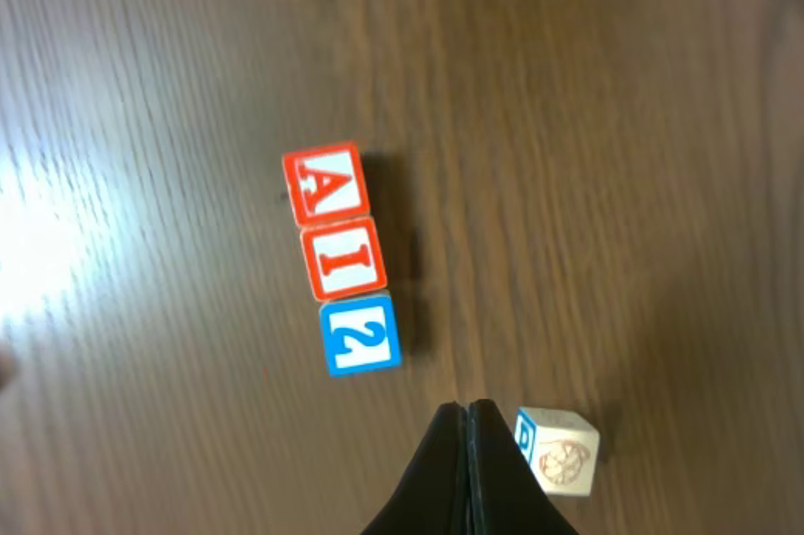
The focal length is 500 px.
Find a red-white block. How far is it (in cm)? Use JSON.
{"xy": [344, 255], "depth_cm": 20.0}
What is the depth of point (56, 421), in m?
0.212
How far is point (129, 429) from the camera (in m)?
0.217
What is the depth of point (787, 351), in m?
0.272
